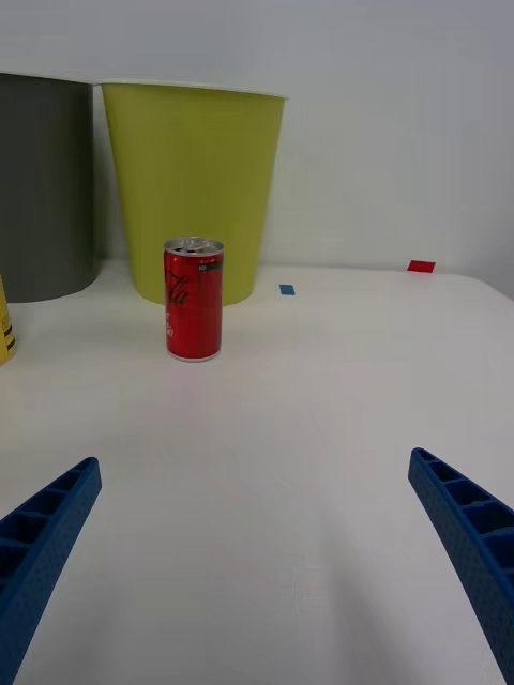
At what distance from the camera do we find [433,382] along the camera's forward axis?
1.303 feet

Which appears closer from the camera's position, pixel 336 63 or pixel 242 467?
pixel 242 467

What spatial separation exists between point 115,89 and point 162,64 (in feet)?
0.569

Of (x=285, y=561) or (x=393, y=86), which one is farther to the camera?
(x=393, y=86)

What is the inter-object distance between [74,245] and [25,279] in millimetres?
67

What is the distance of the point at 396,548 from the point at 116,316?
36.2cm

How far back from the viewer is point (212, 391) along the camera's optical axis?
359mm

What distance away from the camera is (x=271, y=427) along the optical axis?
1.060 feet

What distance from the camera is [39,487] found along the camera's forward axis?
256 mm

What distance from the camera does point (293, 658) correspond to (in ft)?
0.607

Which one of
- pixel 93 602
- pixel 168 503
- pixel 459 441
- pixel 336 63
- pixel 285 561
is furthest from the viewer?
pixel 336 63

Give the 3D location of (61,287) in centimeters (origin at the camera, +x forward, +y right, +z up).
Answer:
(49.9, -23.1, 6.7)

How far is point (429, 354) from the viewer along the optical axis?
445 millimetres

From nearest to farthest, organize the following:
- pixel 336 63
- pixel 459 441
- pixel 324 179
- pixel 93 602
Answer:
1. pixel 93 602
2. pixel 459 441
3. pixel 336 63
4. pixel 324 179

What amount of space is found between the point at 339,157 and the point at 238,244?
237mm

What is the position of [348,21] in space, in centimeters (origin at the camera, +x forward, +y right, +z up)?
(51.6, 11.6, 40.0)

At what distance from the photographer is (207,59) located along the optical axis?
0.526 meters

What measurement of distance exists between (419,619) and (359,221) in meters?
0.555

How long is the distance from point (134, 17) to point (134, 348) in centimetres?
40.8

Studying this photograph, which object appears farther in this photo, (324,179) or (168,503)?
(324,179)

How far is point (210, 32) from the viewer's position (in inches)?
20.19

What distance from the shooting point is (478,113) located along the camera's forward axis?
57.8 centimetres

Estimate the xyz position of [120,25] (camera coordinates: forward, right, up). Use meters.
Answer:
(0.503, -0.163, 0.385)
